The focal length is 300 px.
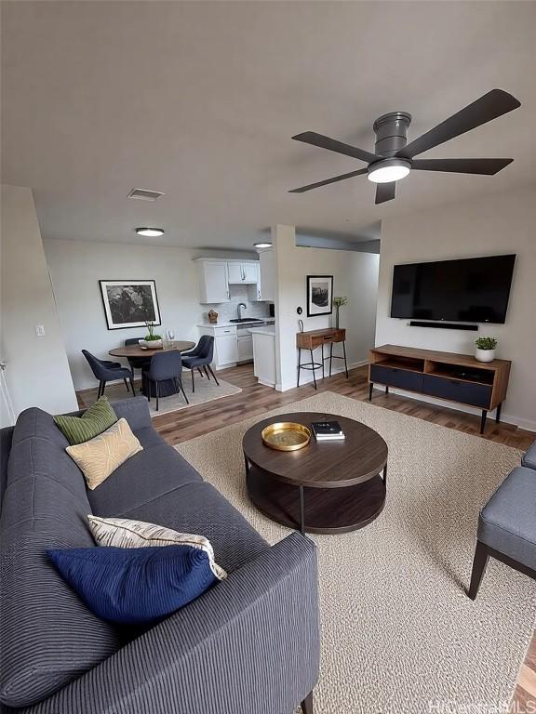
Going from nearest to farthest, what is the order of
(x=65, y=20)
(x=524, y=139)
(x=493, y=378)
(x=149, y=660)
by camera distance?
(x=149, y=660), (x=65, y=20), (x=524, y=139), (x=493, y=378)

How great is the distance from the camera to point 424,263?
3.62 metres

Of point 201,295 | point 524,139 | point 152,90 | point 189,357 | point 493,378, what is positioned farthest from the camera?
point 201,295

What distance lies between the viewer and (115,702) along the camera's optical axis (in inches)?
23.9

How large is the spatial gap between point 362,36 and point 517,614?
2.56 meters

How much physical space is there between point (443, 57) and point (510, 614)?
8.13ft

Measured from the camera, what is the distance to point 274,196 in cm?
288

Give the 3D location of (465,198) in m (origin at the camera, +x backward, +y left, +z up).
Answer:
(-3.18, -2.12, 1.70)

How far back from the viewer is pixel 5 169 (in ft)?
6.73

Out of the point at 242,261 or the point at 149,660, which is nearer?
the point at 149,660

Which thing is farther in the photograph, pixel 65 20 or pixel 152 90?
pixel 152 90

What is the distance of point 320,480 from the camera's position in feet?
5.47

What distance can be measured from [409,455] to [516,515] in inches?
52.8

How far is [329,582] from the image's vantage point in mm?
1572

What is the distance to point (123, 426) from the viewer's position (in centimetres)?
200

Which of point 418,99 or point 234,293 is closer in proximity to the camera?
point 418,99

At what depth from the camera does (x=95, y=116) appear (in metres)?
1.53

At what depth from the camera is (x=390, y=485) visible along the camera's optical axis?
89.9 inches

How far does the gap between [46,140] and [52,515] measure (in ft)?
6.66

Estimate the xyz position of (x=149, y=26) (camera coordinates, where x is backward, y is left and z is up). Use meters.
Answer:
(-1.04, 0.42, 1.16)

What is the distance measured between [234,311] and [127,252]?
236 cm

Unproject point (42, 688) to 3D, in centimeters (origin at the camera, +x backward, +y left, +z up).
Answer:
(-61, 47, -69)

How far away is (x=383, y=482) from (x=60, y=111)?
2878 mm
